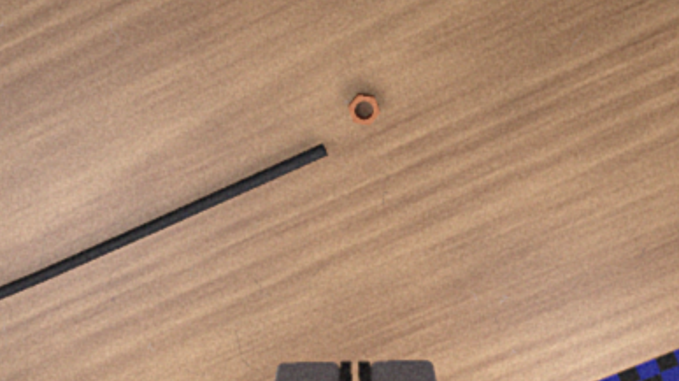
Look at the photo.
the surface at (544,167)–the nut at (364,118) distance: 8.8 cm
the nut at (364,118) camera depth: 34.1 cm
range to the surface at (206,315): 37.7 cm
the surface at (460,79) depth estimate: 33.8 cm
the surface at (413,341) range from camera: 38.0 cm
depth of the surface at (125,250): 36.7 cm
the surface at (157,327) z-depth: 37.9 cm
